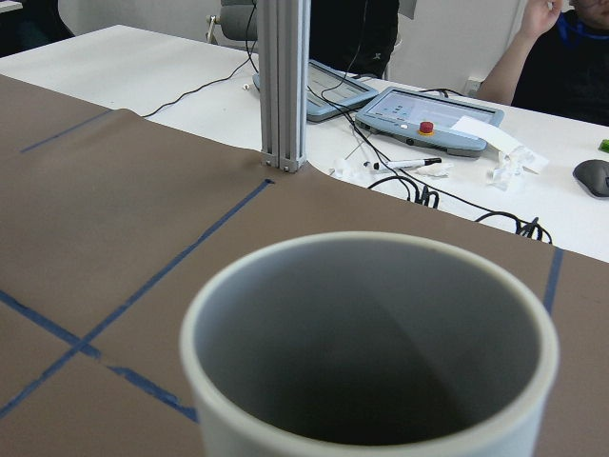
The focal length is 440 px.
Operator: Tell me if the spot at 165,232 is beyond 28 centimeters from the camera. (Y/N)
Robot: Y
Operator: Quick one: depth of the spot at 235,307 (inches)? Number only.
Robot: 4.9
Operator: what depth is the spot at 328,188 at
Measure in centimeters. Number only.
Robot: 65.5
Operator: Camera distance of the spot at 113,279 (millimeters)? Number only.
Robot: 506
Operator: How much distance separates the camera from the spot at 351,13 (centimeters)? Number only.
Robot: 144.8
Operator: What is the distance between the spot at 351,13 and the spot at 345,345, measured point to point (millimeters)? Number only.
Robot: 1502
